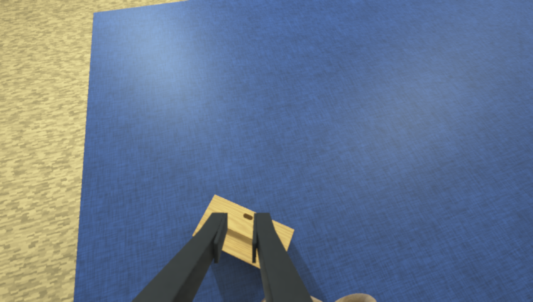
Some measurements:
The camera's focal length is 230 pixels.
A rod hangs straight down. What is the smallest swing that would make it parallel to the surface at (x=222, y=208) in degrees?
90

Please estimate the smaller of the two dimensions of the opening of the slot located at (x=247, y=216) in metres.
0.005

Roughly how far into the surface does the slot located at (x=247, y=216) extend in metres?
0.008

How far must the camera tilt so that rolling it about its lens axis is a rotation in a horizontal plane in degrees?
27

